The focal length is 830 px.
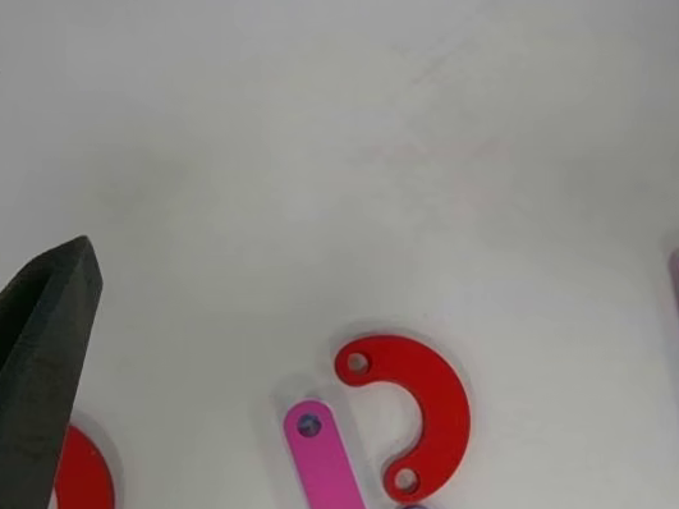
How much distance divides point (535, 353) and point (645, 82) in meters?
0.136

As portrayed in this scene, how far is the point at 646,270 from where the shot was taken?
35.4 centimetres

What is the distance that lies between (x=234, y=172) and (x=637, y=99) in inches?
7.21

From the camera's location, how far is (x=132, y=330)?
1.091ft

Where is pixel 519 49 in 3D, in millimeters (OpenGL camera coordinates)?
(81, 92, -373)

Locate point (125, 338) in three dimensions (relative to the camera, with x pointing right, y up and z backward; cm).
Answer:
(-8.5, -3.4, -33.2)

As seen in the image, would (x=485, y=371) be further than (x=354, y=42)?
No

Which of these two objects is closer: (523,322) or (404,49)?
(523,322)

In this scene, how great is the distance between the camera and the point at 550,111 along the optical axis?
0.367m

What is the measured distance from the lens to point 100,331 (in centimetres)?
33.2

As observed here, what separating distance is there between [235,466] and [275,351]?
4.8 cm

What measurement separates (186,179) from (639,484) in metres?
0.227

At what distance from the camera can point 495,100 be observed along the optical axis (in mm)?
367

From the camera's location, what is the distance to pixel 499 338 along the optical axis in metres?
0.342

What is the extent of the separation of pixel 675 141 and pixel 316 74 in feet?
0.535

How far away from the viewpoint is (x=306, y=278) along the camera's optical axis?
0.342 meters

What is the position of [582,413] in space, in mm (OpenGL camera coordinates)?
(101, -66, -337)

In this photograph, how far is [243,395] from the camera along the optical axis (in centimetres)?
33.0

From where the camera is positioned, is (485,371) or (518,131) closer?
(485,371)

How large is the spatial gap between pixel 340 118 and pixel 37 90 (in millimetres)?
128

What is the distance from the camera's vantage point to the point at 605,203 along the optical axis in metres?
0.359
